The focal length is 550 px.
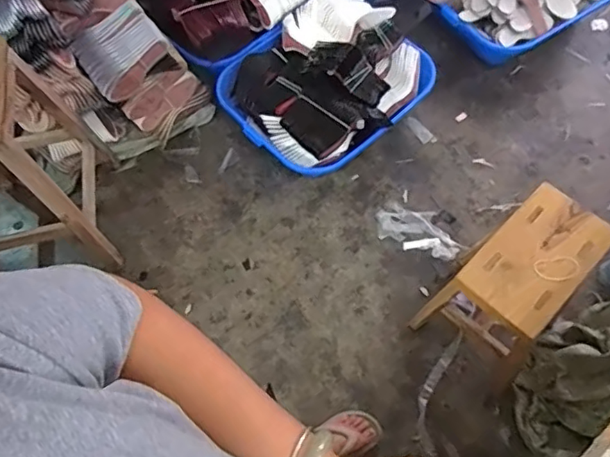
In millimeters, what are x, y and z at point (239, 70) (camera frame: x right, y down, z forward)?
(-205, -492, 1726)

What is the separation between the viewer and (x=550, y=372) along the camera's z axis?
139.6 cm

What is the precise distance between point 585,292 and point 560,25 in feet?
2.945

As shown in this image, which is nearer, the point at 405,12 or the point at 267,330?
the point at 267,330

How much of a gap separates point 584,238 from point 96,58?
4.454ft

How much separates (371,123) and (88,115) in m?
0.913

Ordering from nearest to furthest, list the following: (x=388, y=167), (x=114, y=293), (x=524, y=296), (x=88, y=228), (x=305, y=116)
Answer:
(x=114, y=293)
(x=524, y=296)
(x=88, y=228)
(x=305, y=116)
(x=388, y=167)

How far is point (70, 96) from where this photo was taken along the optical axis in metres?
1.659

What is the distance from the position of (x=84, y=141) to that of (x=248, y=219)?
0.548 metres

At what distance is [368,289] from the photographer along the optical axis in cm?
160.4

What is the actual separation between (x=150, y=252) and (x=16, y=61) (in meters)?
0.638

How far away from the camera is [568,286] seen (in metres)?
1.142

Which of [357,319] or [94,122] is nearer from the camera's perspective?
[357,319]

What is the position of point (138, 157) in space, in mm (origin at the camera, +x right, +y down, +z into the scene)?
(-567, -242, 1852)

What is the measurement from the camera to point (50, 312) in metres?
0.291

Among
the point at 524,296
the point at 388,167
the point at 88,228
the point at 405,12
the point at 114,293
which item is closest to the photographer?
the point at 114,293

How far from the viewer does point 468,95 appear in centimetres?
195.2

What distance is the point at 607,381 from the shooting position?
1319 millimetres

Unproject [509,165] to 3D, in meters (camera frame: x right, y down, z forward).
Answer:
(0.653, -0.201, 1.809)

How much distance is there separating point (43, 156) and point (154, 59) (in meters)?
0.507

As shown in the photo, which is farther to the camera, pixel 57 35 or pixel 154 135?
pixel 154 135

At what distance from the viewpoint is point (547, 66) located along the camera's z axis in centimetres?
202.7

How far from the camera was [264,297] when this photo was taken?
5.226 ft
